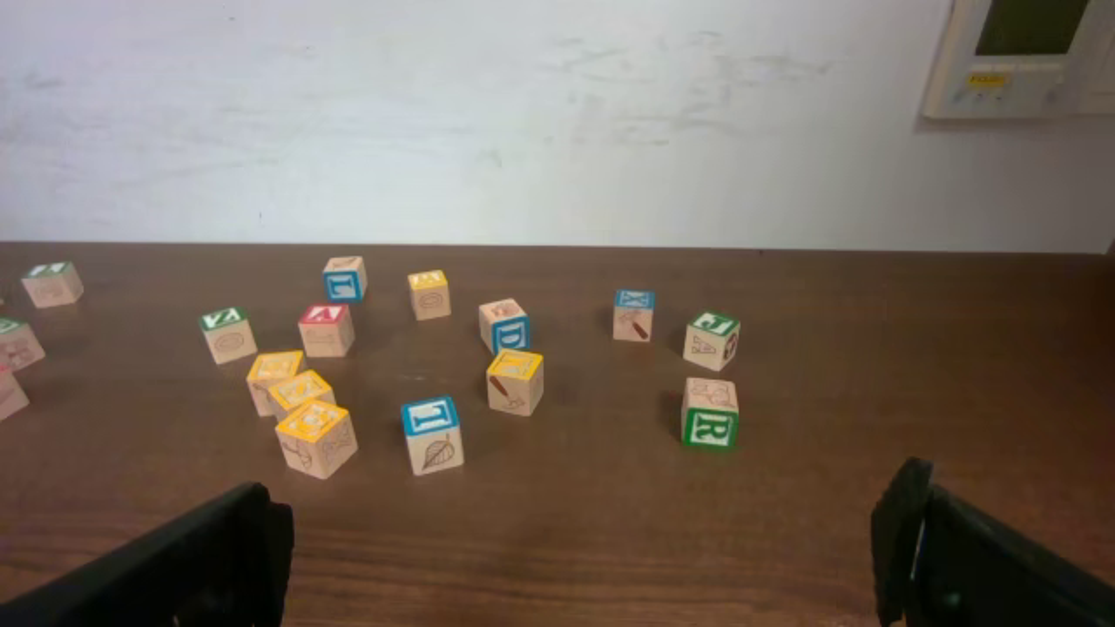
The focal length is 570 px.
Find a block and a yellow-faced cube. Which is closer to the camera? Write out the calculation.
Block: pixel (316, 432), depth: about 31.9 cm
Yellow-faced cube: pixel (276, 366), depth: about 37.4 cm
Depths: 31.9 < 37.4
Closer: block
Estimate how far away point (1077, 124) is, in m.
0.552
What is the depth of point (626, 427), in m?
0.366
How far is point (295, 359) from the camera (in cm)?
38.1
